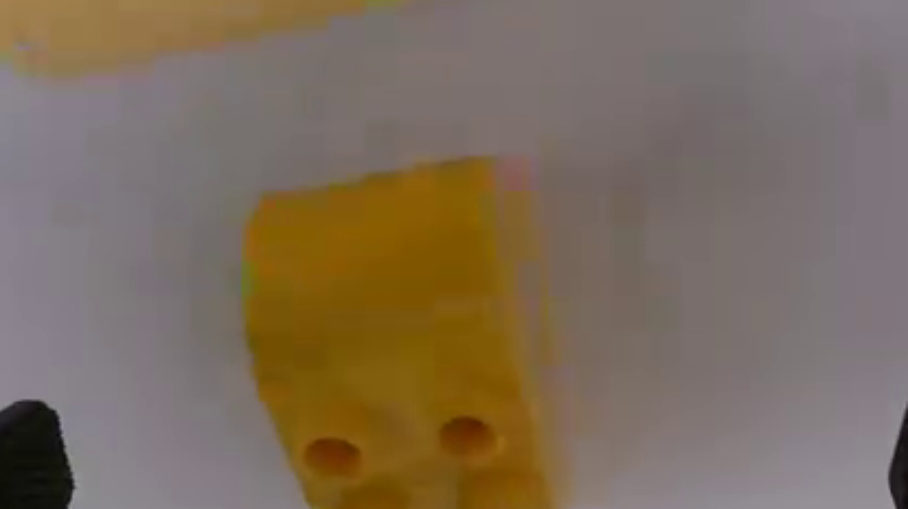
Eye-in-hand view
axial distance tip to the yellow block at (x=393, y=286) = 1.0 cm
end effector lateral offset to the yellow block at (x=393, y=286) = Left by 1.0 cm
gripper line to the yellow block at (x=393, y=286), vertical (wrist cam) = Up by 1.4 cm
